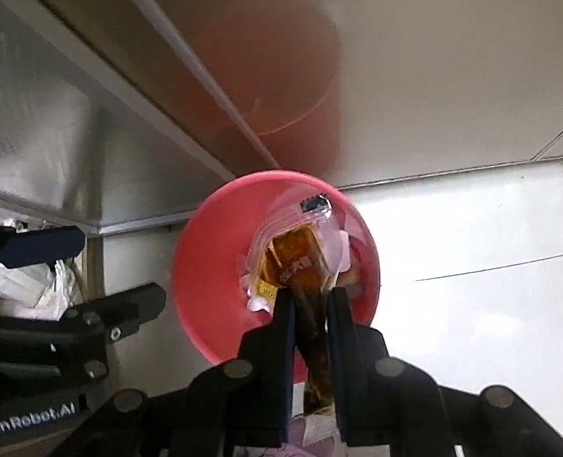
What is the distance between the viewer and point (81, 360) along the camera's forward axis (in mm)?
100

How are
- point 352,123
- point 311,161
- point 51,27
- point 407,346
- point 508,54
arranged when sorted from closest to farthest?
point 51,27 → point 508,54 → point 352,123 → point 311,161 → point 407,346

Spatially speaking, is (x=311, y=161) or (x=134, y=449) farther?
(x=311, y=161)

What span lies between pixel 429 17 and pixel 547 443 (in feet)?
0.69

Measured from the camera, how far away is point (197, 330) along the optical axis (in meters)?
0.36

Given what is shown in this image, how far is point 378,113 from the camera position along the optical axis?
295 millimetres

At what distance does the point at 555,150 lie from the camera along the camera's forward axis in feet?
1.33

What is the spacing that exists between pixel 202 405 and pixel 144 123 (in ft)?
0.75

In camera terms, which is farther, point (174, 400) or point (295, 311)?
point (295, 311)

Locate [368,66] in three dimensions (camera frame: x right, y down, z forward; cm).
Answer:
(5.9, -11.2, 22.3)

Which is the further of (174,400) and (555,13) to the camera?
(555,13)

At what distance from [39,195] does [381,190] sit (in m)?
0.50

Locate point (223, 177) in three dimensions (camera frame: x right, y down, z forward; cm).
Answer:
(-6.7, -5.7, 40.0)

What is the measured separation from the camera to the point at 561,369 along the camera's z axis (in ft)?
1.41

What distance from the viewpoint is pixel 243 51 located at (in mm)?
197

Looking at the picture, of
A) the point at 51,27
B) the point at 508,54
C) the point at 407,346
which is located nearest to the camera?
the point at 51,27

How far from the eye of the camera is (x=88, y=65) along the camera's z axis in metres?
0.17

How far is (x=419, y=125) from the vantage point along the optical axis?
0.32 metres

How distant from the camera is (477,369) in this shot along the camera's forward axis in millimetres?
470

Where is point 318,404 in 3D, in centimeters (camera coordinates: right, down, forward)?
(1.1, 5.9, 10.8)

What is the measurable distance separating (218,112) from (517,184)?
0.50 meters

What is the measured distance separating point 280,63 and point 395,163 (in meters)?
0.27

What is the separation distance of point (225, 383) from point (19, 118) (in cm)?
26.4
